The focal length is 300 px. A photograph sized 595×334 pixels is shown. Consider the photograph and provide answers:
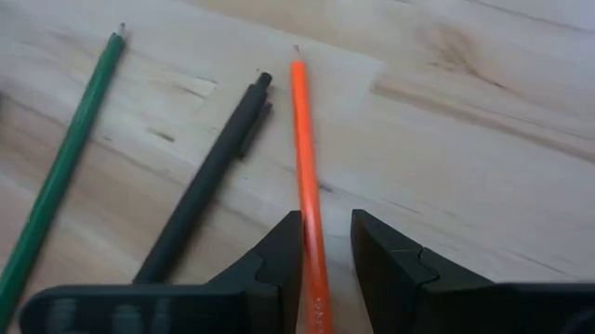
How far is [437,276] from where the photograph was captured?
0.198 feet

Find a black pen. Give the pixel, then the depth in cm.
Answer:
(205, 181), 12.1 cm

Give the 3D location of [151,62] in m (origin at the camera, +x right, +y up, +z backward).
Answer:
(-0.081, 0.058, -0.165)

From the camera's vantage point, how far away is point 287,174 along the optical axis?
12.6cm

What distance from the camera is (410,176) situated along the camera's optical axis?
0.120 metres

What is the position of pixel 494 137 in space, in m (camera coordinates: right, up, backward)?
(0.081, 0.012, -0.124)

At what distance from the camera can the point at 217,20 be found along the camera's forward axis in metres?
0.174

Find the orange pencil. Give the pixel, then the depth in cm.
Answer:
(307, 176), 12.1 cm

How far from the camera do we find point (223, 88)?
0.151 m

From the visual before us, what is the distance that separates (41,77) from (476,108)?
0.745 ft

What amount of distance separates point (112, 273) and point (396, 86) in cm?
14.3

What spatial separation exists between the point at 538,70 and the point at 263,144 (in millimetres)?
129

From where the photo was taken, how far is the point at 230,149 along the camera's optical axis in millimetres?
127

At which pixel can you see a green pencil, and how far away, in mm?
[64,159], 136 mm

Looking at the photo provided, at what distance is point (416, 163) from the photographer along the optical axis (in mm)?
122

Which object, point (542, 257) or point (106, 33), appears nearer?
point (542, 257)

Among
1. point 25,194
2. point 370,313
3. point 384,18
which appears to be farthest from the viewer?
point 384,18

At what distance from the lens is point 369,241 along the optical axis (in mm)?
84

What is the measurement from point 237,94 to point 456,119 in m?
0.101

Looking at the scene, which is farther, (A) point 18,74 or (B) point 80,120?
(A) point 18,74
